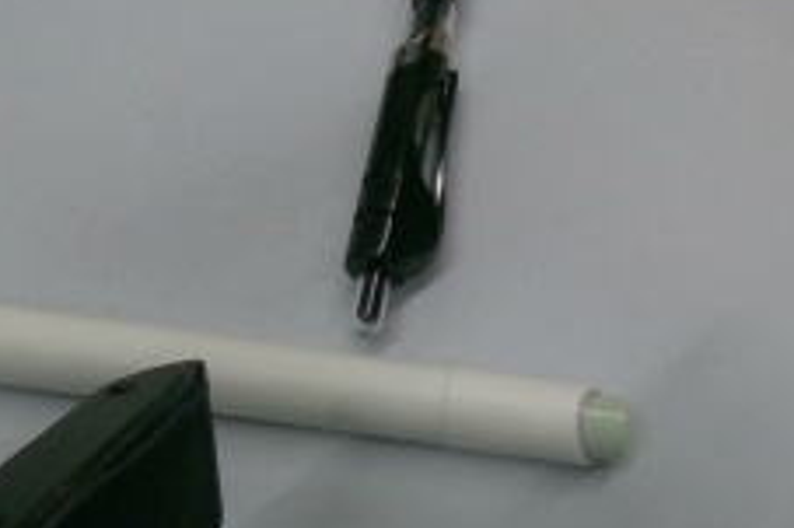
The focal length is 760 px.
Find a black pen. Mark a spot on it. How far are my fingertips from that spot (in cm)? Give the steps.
Where the fingertips would meet: at (540, 397), depth ~ 11.4 cm
Black pen: at (400, 197), depth ~ 13.5 cm
Forward = object depth - fingertip depth = 13.5 - 11.4 = 2.1 cm
Right of the fingertips ~ -2.3 cm
Down from the fingertips ~ -3.4 cm
Total distance = sqrt(forward**2 + right**2 + down**2) = sqrt(2.1**2 + (-2.3)**2 + (-3.4)**2) = 4.6 cm
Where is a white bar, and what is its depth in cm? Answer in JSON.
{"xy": [442, 407], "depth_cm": 11.8}
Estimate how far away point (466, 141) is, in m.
0.153
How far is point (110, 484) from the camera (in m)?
0.067
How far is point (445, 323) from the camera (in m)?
0.136
